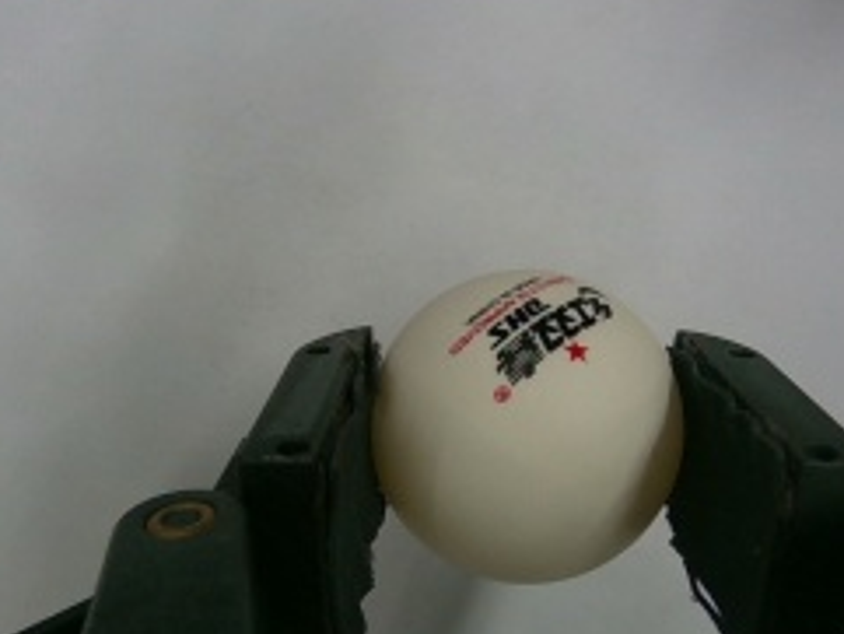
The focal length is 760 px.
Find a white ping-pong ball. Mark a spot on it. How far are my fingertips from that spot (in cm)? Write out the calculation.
Where the fingertips would meet: at (520, 412), depth: about 11.2 cm
White ping-pong ball: at (527, 425), depth: about 7.3 cm
Forward = object depth - fingertip depth = 7.3 - 11.2 = -3.9 cm
Right of the fingertips: about -0.3 cm
Down from the fingertips: about -0.1 cm
Straight-line distance = sqrt(forward^2 + right^2 + down^2) = sqrt((-3.9)^2 + (-0.3)^2 + (-0.1)^2) = 3.9 cm
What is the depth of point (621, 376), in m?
0.076
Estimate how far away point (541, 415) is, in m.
0.073
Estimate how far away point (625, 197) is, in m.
0.165
